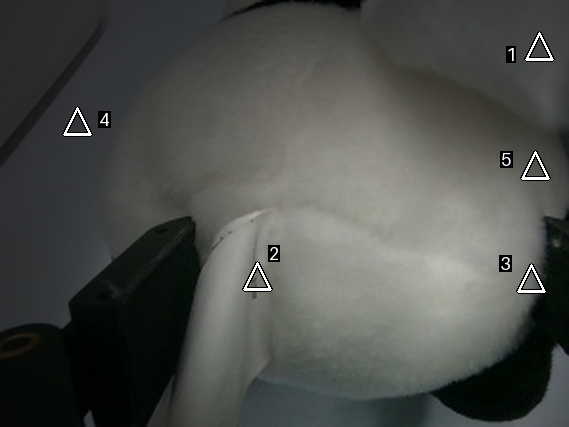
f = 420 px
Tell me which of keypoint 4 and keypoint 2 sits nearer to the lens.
keypoint 2
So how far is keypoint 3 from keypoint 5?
25 millimeters
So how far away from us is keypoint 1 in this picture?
73 millimeters
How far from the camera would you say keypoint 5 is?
86 millimeters
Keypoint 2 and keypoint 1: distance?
70 millimeters
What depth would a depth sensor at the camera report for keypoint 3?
82 millimeters
